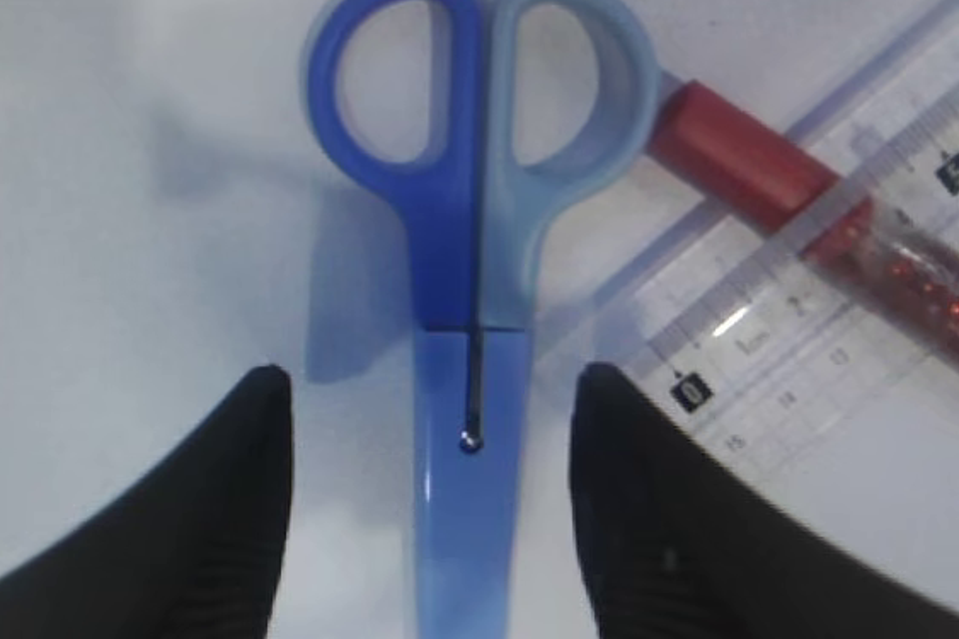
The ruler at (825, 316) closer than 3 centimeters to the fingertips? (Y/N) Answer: N
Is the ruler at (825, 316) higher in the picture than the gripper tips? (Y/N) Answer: Y
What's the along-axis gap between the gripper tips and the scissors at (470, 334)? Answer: 1.1 centimeters
